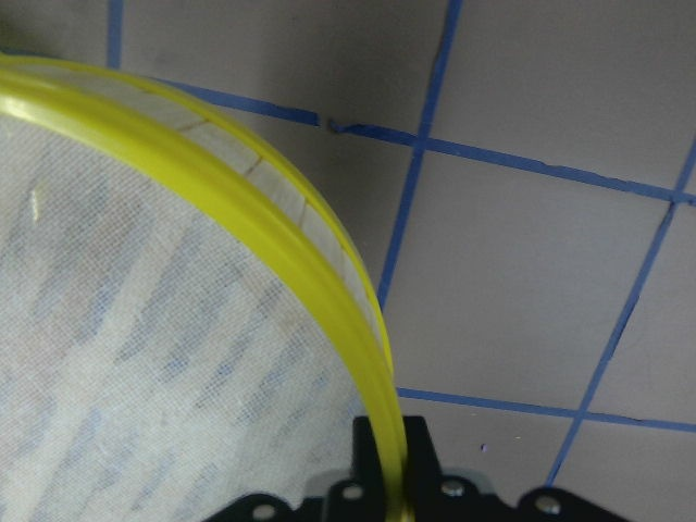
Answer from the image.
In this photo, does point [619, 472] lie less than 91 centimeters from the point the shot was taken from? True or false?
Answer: True.
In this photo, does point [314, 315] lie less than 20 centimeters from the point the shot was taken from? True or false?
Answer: True.
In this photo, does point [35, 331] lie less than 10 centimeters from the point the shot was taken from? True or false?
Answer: False.
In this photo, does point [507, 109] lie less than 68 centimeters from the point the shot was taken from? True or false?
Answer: True.
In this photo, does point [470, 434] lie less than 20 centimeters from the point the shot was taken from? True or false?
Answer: False.
